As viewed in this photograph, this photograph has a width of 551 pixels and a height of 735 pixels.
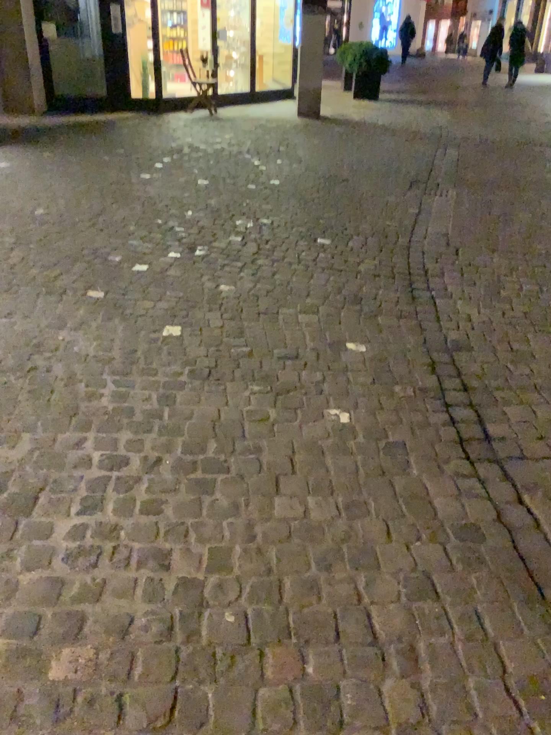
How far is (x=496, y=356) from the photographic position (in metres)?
2.81

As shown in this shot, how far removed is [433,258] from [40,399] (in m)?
2.71

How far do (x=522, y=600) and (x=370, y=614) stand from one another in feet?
1.38

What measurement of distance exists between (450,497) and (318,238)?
262 centimetres

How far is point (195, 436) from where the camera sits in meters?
2.13

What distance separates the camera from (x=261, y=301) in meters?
3.22

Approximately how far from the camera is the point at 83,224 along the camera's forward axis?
4.16 m

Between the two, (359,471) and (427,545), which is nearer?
(427,545)

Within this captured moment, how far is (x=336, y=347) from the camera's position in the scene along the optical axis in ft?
9.20

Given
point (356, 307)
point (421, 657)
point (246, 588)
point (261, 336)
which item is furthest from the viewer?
point (356, 307)

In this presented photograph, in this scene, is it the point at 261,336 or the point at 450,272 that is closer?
the point at 261,336

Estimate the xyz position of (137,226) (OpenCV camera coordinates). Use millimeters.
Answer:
(-939, -912, 4168)

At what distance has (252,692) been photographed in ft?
4.35

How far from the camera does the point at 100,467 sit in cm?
194

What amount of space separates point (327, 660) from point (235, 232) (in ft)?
10.6

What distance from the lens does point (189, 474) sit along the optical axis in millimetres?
1954

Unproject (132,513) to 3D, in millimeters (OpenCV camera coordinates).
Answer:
(-417, 452, 1774)

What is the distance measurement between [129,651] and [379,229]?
144 inches

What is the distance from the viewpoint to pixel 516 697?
1.36 metres

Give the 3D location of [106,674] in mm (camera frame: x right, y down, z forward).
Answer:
(-371, 694, 1336)

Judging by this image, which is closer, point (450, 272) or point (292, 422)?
point (292, 422)

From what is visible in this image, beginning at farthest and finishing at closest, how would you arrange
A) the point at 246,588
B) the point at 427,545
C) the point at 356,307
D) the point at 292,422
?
1. the point at 356,307
2. the point at 292,422
3. the point at 427,545
4. the point at 246,588

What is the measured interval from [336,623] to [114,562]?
597 millimetres
